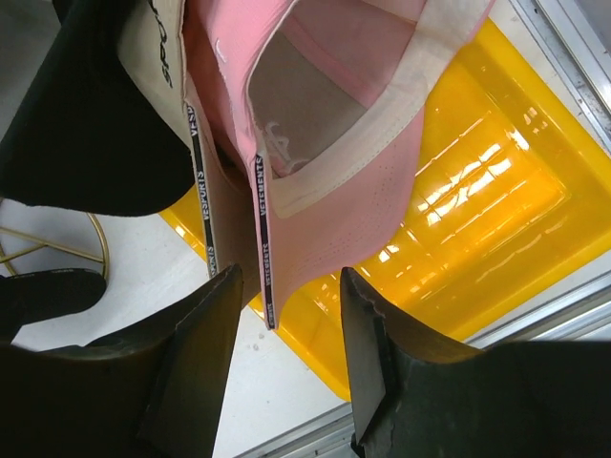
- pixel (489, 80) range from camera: 0.25 meters
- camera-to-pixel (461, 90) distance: 0.27 meters
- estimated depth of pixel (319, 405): 0.39 meters
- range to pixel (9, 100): 0.36 meters
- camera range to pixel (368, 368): 0.08 meters
